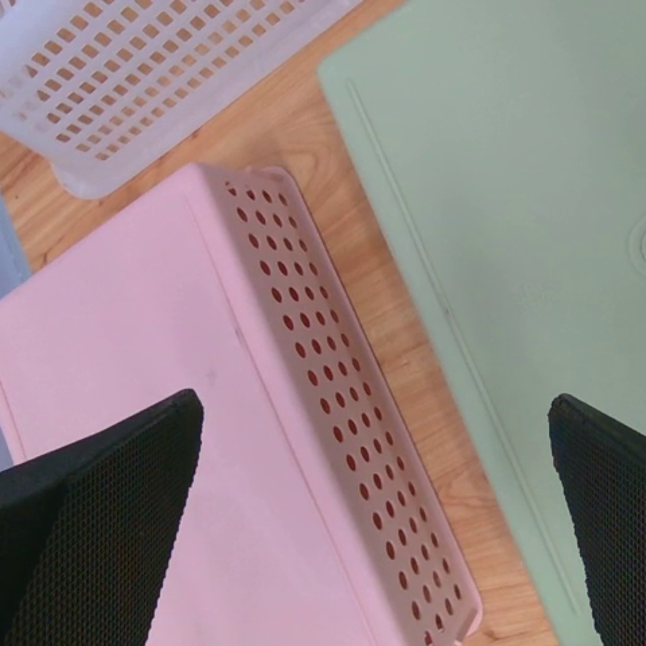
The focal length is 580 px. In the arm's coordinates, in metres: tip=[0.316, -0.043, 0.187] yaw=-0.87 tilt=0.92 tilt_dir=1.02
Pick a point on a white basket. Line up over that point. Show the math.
White basket: at (94, 77)
Spot straight below the gripper: (462, 373)
Error right in the image: about -0.220 m
Error up in the image: about 0.155 m
Image right, in the arm's axes = (cos(yaw), sin(yaw)) = (cos(-0.87), sin(-0.87)) = (0.645, -0.764)
Image up, in the arm's axes = (-sin(yaw), cos(yaw)) = (0.764, 0.645)
Move = error right * image right + error up * image up = -0.220 * (0.645, -0.764) + 0.155 * (0.764, 0.645) = (-0.023, 0.268) m
New position = tip + move = (0.316, -0.043) + (-0.023, 0.268) = (0.293, 0.225) m
Length of the move = sqrt((-0.023)^2 + 0.268^2) = 0.269 m
Lined up to begin with (within 0.02 m)? 0.269 >= 0.02, so no
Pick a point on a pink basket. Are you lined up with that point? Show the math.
Pink basket: at (193, 299)
Spot straight below the gripper: (462, 373)
Error right in the image: about -0.131 m
Error up in the image: about 0.029 m
Image right, in the arm's axes = (cos(yaw), sin(yaw)) = (cos(-0.87), sin(-0.87)) = (0.645, -0.764)
Image up, in the arm's axes = (-sin(yaw), cos(yaw)) = (0.764, 0.645)
Move = error right * image right + error up * image up = -0.131 * (0.645, -0.764) + 0.029 * (0.764, 0.645) = (-0.062, 0.119) m
New position = tip + move = (0.316, -0.043) + (-0.062, 0.119) = (0.254, 0.076) m
Length of the move = sqrt((-0.062)^2 + 0.119^2) = 0.134 m
Lined up (within 0.02 m)? 0.134 >= 0.02, so no
